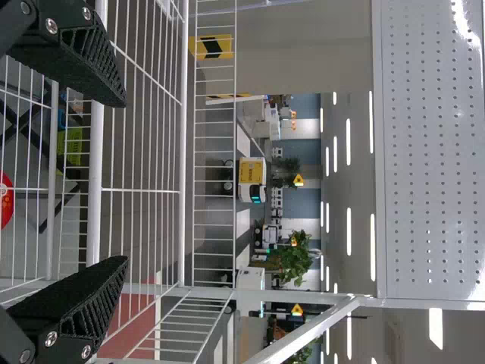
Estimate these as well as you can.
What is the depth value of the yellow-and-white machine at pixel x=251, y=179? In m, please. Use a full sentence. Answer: Relative to the camera, the yellow-and-white machine at pixel x=251, y=179 sits at a depth of 4.87m.
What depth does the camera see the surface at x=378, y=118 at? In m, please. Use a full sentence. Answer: The surface at x=378, y=118 appears at a camera distance of 0.51m.
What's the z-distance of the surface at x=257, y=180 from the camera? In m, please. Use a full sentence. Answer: Measured from the camera, the surface at x=257, y=180 is 4.85m away.
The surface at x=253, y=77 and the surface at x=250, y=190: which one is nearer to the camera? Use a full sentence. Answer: Comparing the surface at x=253, y=77 and the surface at x=250, y=190, the smaller distance from the camera belongs to the surface at x=253, y=77.
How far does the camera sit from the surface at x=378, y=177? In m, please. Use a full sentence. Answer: Along the camera's viewing axis, the surface at x=378, y=177 is 0.51m out.
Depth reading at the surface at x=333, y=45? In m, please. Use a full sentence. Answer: From the lens, the surface at x=333, y=45 is about 1.59m away.
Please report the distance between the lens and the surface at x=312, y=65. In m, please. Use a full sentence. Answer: From where the picture was taken, the surface at x=312, y=65 is about 1.83m away.
